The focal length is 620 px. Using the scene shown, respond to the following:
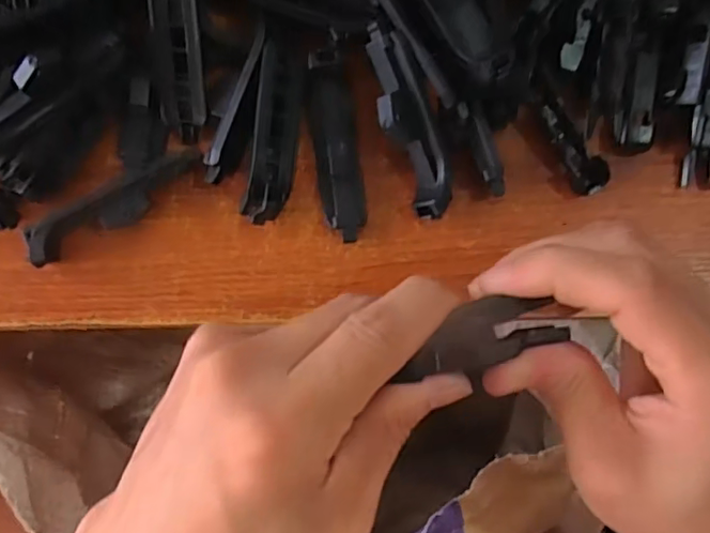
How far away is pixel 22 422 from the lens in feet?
0.93

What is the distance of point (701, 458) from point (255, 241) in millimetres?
172

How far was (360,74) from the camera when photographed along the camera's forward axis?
0.25 m

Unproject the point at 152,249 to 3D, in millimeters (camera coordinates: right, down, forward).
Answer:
(-83, -7, 252)

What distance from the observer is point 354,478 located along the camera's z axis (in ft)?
0.54

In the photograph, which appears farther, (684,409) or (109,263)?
(109,263)

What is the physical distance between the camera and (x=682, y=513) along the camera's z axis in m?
0.17

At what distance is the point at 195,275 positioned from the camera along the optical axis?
9.92 inches

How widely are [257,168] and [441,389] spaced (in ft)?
0.37

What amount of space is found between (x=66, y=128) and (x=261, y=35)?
8.4 cm

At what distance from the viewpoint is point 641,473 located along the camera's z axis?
174 mm

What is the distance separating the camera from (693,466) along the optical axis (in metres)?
0.16

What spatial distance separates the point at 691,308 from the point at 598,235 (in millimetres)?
31

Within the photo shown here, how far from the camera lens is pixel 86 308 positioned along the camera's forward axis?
24.9 centimetres

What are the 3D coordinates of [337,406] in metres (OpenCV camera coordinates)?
(-0.004, 0.034, 0.148)

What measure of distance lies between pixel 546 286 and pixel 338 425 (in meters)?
0.07

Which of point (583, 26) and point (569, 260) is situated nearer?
point (569, 260)

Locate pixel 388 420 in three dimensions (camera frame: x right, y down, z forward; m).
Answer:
(0.009, 0.043, 0.171)

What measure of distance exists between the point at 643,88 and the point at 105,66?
216 mm

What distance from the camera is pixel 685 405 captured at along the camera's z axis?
0.16 m
